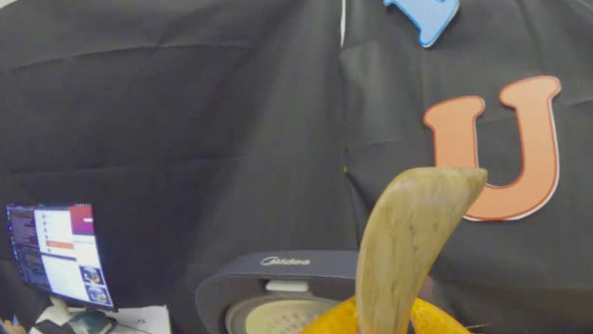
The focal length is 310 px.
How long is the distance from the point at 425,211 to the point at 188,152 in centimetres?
105.8

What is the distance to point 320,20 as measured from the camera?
1.087 metres

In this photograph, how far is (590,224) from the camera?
1.198 ft

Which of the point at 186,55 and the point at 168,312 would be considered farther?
the point at 186,55

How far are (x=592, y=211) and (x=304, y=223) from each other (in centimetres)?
76.3

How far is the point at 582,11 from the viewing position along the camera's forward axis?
0.345 metres

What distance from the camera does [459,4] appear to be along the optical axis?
64.7cm

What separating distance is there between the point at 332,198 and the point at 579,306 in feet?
2.476

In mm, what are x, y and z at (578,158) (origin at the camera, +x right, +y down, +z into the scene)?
(498, -23, 397)

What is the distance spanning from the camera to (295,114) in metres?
0.998

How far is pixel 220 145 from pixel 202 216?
0.883 feet

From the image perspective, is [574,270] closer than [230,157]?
Yes

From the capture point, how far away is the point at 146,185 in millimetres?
1075

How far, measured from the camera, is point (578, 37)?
0.373 m

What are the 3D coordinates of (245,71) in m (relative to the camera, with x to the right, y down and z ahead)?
(-0.192, -0.374, 1.048)

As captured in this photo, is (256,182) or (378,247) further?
(256,182)

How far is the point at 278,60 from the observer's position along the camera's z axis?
3.468 feet
